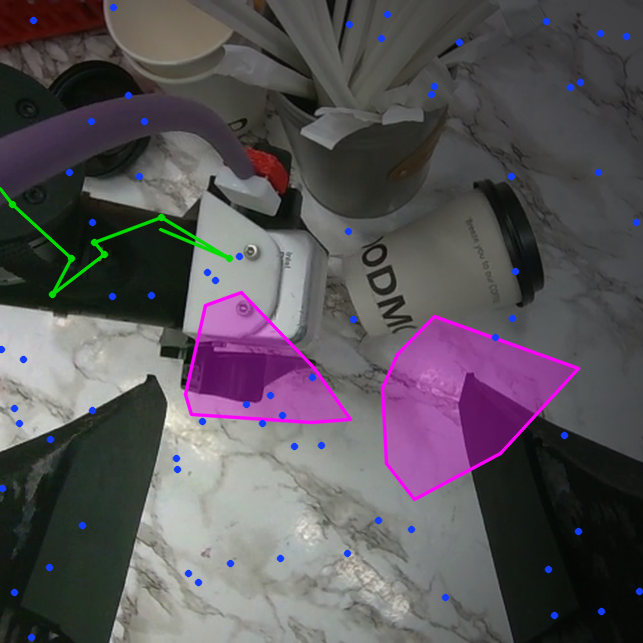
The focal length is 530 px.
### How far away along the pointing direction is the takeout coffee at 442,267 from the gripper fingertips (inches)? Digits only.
6.4

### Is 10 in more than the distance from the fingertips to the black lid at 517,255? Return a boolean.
True

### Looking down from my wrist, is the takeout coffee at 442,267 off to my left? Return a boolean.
False

